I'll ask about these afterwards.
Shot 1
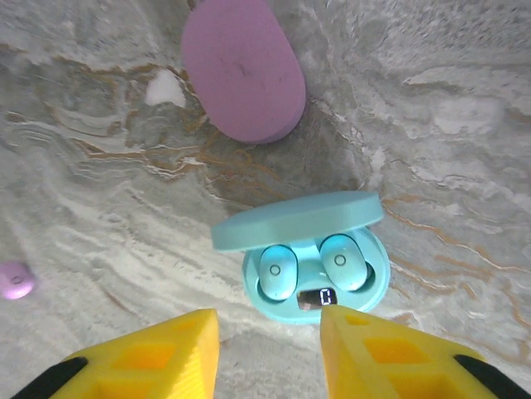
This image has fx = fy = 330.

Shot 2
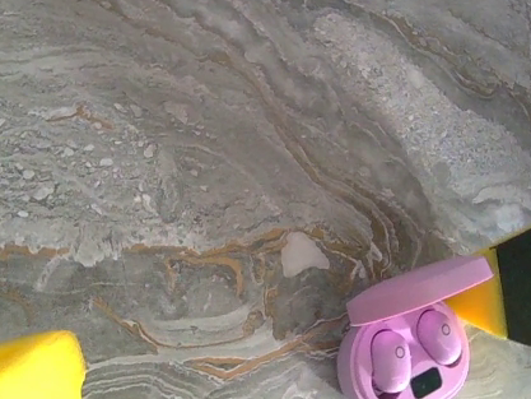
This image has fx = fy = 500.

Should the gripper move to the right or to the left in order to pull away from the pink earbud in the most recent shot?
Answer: Left
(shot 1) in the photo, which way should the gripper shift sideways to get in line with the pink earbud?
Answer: Left
